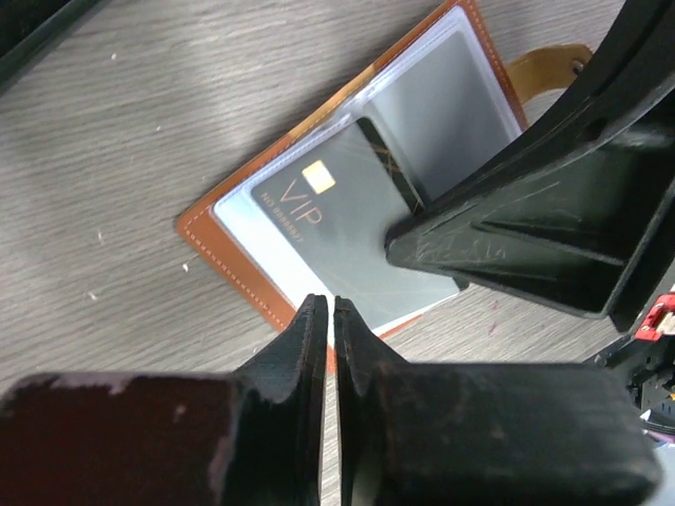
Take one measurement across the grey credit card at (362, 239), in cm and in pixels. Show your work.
True size ≈ 8.3 cm
Endpoints: (308, 153), (409, 313)
Size in pixels = √((409 - 308)² + (313 - 153)²) = 189 px
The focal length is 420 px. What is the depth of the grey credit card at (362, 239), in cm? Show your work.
Depth = focal length · true size / size in pixels = 420 · 8.3 / 189 = 18.4 cm
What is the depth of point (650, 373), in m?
0.327
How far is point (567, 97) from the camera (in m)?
0.138
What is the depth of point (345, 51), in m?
0.170
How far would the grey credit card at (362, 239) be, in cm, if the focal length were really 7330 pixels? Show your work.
Depth = focal length · true size / size in pixels = 7330 · 8.3 / 189 = 321.9 cm
